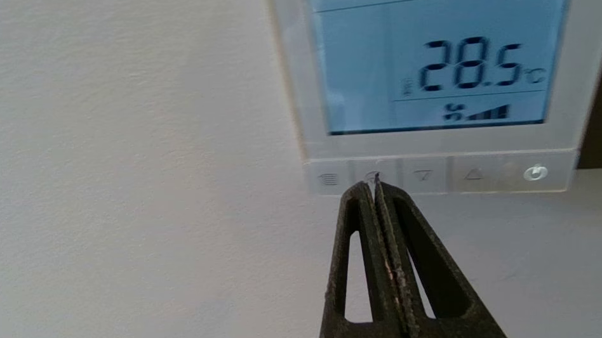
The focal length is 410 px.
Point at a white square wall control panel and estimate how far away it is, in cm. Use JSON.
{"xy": [584, 82], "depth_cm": 11.1}
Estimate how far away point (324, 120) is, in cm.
13.1
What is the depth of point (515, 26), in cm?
10.6
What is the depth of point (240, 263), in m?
0.198
